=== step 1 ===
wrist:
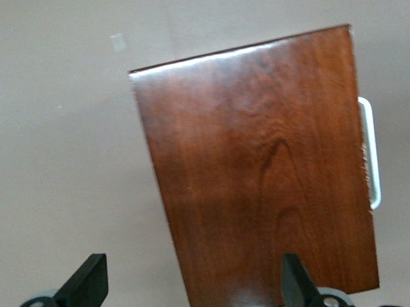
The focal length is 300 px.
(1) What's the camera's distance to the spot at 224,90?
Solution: 342 mm
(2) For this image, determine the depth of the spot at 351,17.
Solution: 511 mm
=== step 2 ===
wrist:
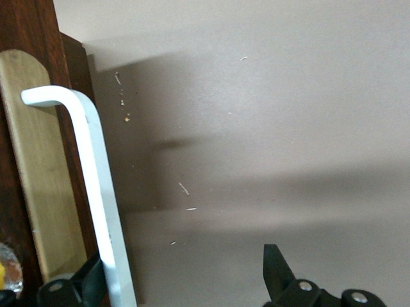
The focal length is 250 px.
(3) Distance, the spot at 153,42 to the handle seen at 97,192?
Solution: 195 mm
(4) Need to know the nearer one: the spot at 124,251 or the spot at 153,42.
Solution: The spot at 124,251
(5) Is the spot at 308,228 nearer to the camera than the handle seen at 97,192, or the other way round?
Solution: The handle seen at 97,192
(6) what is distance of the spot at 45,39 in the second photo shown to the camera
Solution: 156 mm
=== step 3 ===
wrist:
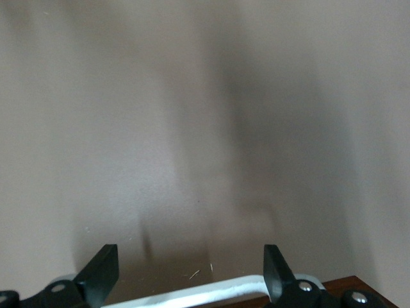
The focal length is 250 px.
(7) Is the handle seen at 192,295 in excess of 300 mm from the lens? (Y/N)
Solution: N
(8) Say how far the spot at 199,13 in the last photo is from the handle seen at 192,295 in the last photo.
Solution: 322 mm
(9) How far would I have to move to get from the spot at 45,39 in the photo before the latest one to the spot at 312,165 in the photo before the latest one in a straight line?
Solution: 241 mm
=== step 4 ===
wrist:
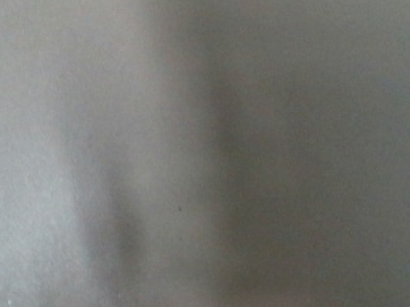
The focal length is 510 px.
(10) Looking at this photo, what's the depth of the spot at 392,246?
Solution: 277 mm
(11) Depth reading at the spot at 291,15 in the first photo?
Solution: 515 mm
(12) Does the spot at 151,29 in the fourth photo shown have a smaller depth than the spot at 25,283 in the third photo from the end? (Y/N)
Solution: N
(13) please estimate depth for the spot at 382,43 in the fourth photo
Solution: 277 mm
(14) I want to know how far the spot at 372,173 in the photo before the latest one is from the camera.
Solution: 332 mm
